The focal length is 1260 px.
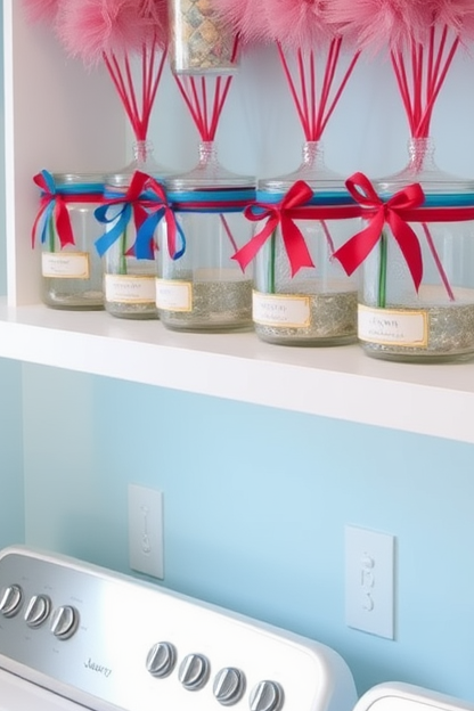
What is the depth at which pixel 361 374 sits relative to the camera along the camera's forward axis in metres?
1.08

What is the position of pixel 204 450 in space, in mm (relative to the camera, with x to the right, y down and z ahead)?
(-44, 127, 1721)

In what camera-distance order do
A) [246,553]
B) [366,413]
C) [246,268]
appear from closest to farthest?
1. [366,413]
2. [246,268]
3. [246,553]

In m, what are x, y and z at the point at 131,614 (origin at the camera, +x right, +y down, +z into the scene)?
(-0.13, 0.32, 1.61)

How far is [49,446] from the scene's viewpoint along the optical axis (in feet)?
6.46

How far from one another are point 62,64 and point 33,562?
2.25 ft

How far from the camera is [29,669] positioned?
1.69 m

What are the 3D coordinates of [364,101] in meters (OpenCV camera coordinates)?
(0.15, -0.29, 1.44)

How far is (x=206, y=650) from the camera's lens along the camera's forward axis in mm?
1513

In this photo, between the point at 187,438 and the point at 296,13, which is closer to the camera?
the point at 296,13

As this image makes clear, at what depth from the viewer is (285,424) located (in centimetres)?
160

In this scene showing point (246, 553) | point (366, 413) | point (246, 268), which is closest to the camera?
point (366, 413)

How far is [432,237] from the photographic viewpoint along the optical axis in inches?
44.8

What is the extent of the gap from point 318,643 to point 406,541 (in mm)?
154

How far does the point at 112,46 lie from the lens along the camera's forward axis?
58.2 inches

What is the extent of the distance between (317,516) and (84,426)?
1.55 feet

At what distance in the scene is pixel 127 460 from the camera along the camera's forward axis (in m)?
1.84

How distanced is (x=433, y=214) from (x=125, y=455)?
0.84 m

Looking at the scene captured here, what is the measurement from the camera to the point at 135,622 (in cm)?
160

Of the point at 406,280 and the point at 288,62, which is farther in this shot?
the point at 288,62

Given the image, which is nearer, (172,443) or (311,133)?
(311,133)

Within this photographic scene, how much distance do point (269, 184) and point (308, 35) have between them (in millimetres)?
158

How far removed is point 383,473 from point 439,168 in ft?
1.23
